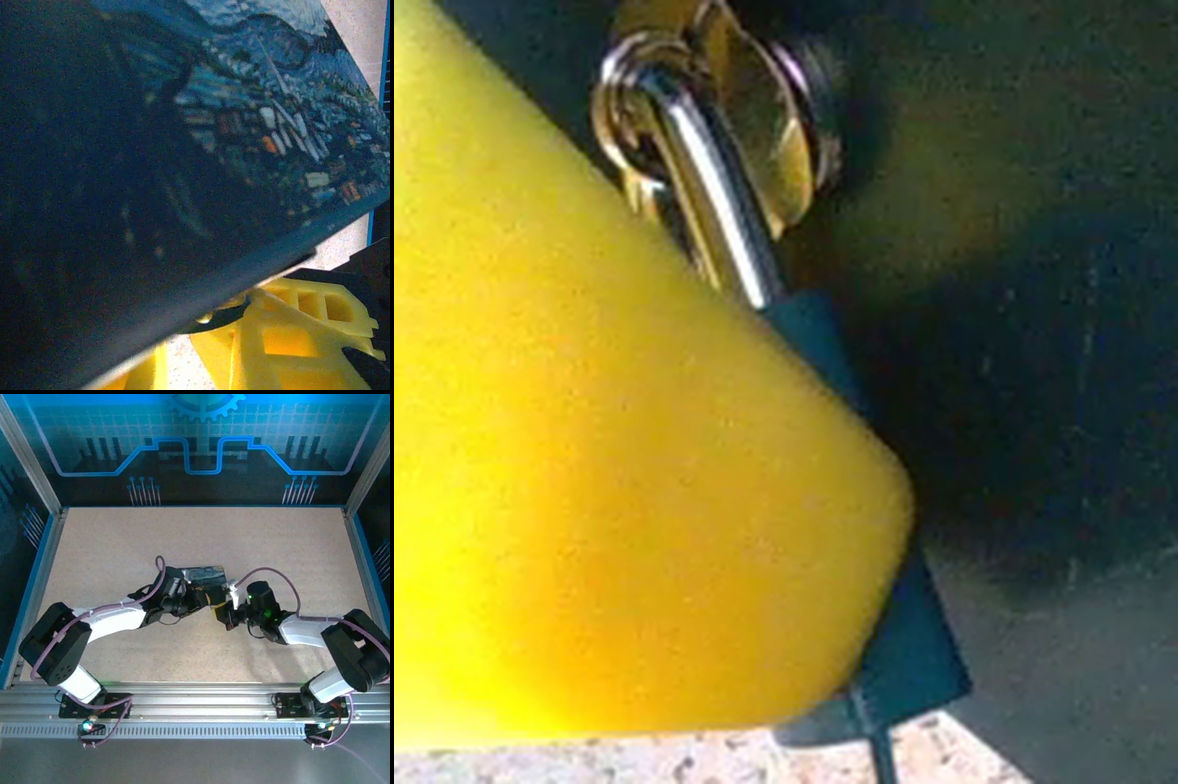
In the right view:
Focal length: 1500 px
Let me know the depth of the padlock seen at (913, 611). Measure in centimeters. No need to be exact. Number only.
8
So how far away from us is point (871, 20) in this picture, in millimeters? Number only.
82
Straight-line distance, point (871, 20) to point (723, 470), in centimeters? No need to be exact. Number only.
3
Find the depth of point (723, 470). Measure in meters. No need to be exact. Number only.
0.07
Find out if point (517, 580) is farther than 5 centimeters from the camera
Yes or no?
Yes.
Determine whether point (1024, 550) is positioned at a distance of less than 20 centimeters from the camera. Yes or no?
Yes.
